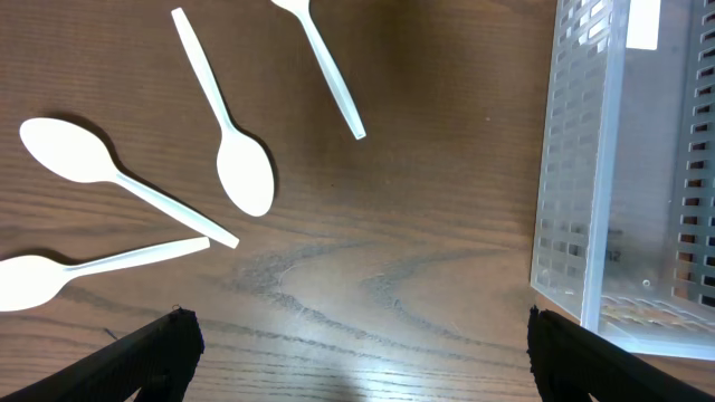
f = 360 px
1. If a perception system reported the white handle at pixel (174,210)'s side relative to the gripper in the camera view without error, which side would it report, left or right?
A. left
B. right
A. left
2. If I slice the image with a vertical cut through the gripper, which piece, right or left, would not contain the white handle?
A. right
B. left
A. right
